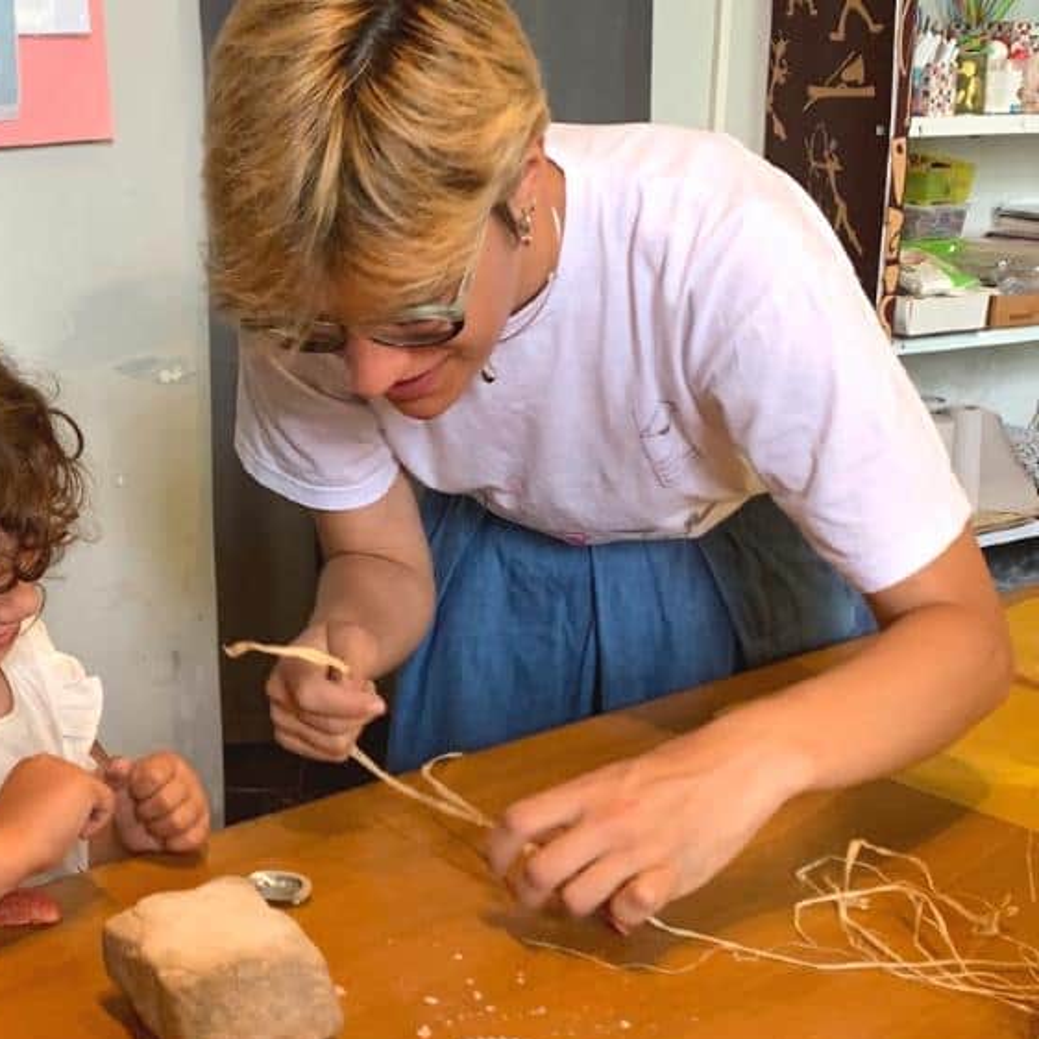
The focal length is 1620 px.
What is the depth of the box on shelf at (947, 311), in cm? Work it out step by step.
Endpoints: (892, 318), (988, 311)
True size ≈ 15.6 cm
Apparent size = √((988 − 892)² + (318 − 311)²) = 96 px
Depth = focal length × true size / apparent size = 1620 × 15.6 / 96 = 263.2 cm
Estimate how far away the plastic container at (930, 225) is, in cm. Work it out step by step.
Endpoints: (902, 222), (965, 221)
True size ≈ 10.6 cm
Apparent size = √((965 − 902)² + (222 − 221)²) = 63 px
Depth = focal length × true size / apparent size = 1620 × 10.6 / 63 = 272.6 cm
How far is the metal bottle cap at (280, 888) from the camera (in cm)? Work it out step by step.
Endpoints: (247, 877), (312, 887)
True size ≈ 4.2 cm
Apparent size = √((312 − 247)² + (887 − 877)²) = 66 px
Depth = focal length × true size / apparent size = 1620 × 4.2 / 66 = 103.1 cm
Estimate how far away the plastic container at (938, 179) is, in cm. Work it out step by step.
Endpoints: (905, 179), (974, 179)
True size ≈ 11.7 cm
Apparent size = 974 − 905 = 69 px
Depth = focal length × true size / apparent size = 1620 × 11.7 / 69 = 274.7 cm
